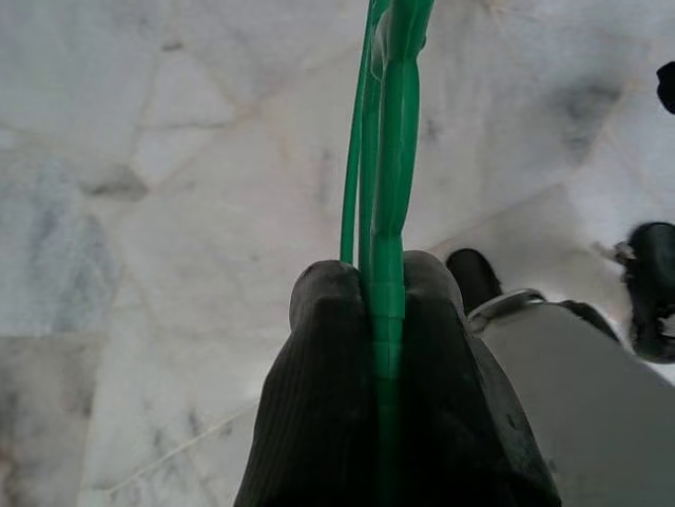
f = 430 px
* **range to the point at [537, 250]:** 0.61 meters.
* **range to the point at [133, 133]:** 0.68 meters.
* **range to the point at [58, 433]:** 0.72 meters.
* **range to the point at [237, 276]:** 0.67 meters.
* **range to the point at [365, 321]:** 0.07 meters.
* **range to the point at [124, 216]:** 0.69 meters.
